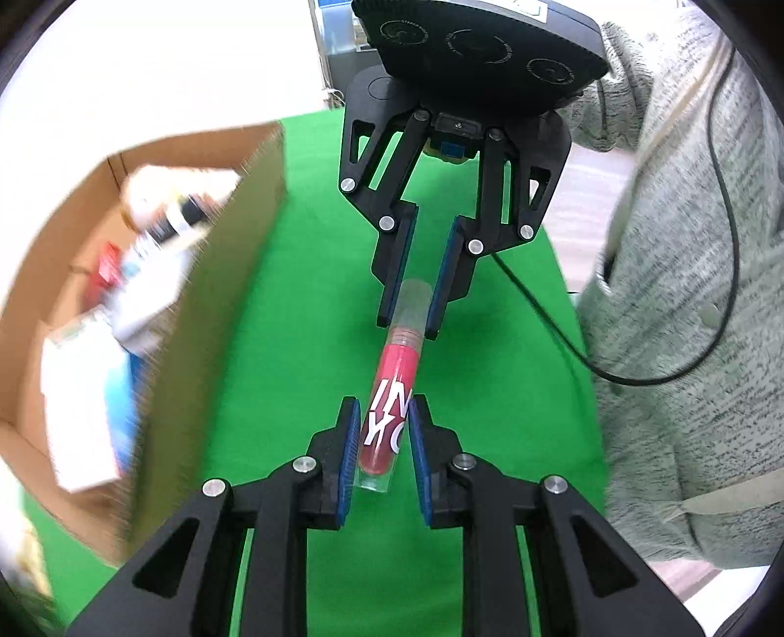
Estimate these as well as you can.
the slim tube measured width ... 0.018 m
nearer item, the slim tube vs the green cloth ... The slim tube
